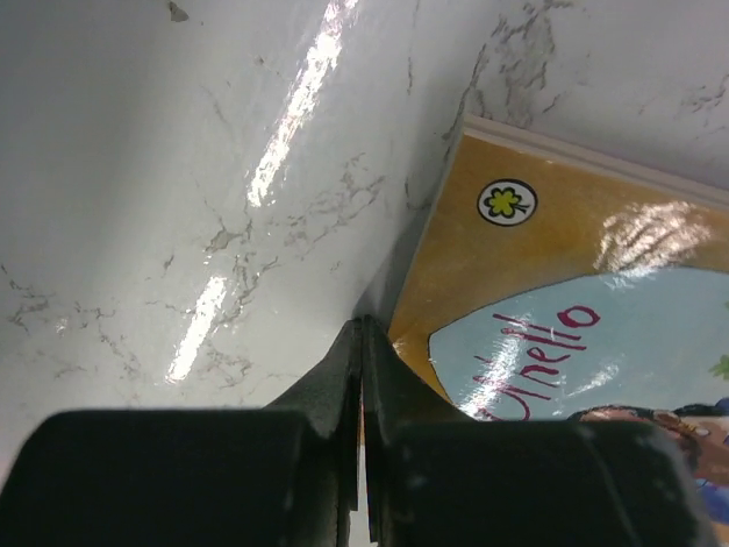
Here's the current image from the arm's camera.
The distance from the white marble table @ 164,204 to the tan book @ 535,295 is 11.0 cm.
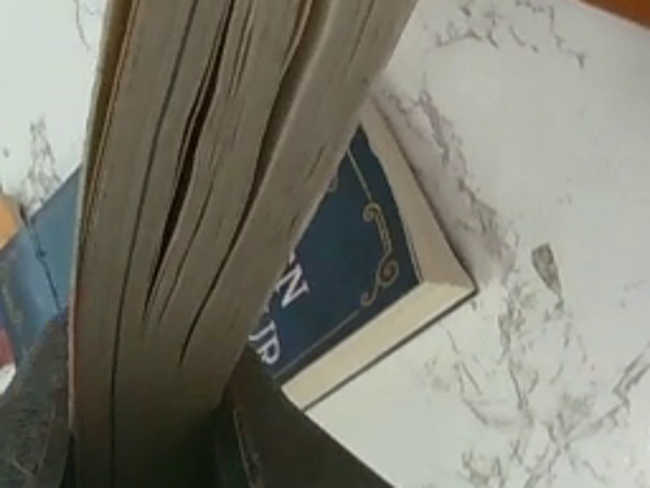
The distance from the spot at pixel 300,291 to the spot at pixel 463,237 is 5.6 cm.
